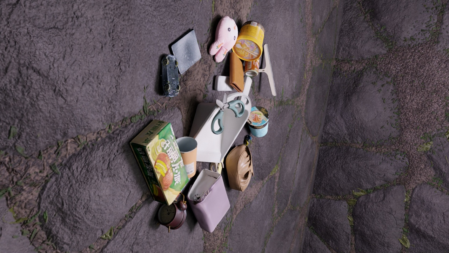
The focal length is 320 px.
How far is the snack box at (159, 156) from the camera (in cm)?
94.2
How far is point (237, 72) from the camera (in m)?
1.237
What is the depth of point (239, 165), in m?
1.349
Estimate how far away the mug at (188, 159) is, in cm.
103.4
